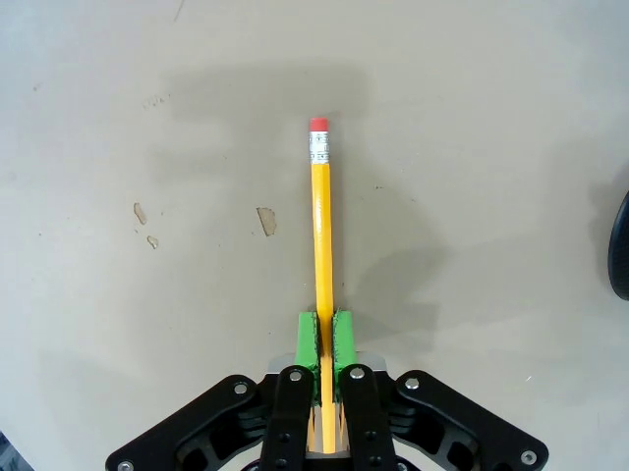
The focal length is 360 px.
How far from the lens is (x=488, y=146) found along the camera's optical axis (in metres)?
0.127

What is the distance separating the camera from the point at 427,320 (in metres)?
0.150

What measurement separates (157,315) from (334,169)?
0.105 m

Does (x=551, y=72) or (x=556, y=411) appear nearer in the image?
(x=551, y=72)

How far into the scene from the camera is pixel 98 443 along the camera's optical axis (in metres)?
0.191

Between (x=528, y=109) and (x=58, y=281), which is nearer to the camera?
(x=528, y=109)

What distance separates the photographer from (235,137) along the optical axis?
130 millimetres

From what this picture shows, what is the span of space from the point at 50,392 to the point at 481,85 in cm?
30.2

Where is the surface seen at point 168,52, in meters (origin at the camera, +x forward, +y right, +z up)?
(0.120, -0.058, 0.075)

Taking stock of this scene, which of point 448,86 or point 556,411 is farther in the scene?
point 556,411

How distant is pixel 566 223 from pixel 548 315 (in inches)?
1.86

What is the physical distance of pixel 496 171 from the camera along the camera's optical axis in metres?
0.130

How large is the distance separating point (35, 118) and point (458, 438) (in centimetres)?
21.3

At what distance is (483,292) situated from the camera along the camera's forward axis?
14.6cm

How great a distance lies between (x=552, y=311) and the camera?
147mm

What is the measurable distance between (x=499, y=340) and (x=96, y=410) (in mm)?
239

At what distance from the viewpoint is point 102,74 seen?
12.3 centimetres

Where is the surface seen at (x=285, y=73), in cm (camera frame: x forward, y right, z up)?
(12.3, -1.1, 6.2)

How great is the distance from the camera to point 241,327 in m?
0.155

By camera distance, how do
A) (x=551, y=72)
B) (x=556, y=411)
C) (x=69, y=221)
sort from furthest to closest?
(x=556, y=411) > (x=69, y=221) > (x=551, y=72)

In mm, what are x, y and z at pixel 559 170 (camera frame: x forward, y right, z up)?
(128, 107, 31)

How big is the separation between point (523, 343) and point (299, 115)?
0.151 meters

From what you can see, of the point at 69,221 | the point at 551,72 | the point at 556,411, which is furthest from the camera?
the point at 556,411
